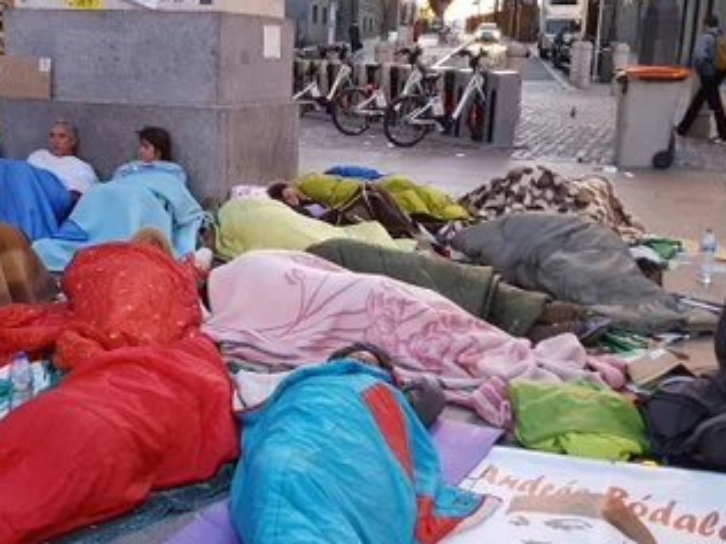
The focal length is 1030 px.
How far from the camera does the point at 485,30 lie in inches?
2379

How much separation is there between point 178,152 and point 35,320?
2786 mm

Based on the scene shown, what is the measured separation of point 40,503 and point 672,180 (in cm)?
927

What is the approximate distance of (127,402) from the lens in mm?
3046

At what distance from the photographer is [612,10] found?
162 ft

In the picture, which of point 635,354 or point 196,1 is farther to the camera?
point 196,1

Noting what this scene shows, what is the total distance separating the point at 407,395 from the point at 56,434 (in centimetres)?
143

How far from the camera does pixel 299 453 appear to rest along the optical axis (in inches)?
105

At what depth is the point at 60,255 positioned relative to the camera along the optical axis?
5795 mm

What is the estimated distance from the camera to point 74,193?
6649mm

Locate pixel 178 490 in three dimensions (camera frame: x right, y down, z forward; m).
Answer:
(-0.57, 0.67, 3.13)

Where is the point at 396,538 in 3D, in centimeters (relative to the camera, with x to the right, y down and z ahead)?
(8, 68, 264)

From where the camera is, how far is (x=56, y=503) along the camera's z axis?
8.86 feet

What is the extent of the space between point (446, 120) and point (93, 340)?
1058 centimetres

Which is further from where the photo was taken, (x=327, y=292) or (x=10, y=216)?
(x=10, y=216)

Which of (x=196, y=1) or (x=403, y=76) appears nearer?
(x=196, y=1)

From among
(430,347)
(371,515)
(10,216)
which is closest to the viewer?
(371,515)

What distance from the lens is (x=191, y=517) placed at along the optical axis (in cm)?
303

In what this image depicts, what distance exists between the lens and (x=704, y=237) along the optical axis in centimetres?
738

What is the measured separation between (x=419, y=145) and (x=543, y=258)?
8091mm

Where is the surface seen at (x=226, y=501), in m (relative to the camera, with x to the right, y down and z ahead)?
(-0.40, 0.67, 2.99)

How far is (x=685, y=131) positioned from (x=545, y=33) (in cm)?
3727

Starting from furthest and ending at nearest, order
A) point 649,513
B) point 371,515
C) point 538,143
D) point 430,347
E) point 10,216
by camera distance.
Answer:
point 538,143 > point 10,216 > point 430,347 > point 649,513 > point 371,515
